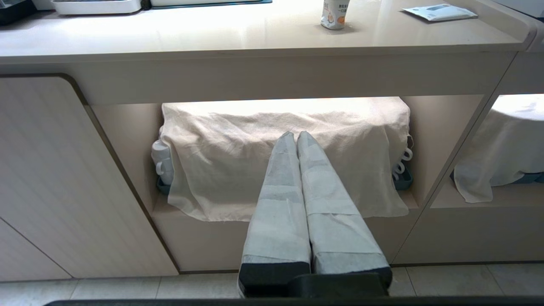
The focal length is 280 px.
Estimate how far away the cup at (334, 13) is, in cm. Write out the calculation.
Physical span ≈ 4.6 cm
Edges: (322, 11), (345, 15)
Span in pixels = √((345 − 322)² + (15 − 11)²) = 23 px
Depth = focal length × physical span ÷ span in pixels = 280 × 4.6 ÷ 23 = 56.0 cm
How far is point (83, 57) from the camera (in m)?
0.487
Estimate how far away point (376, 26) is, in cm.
55.7
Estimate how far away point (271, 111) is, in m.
0.837
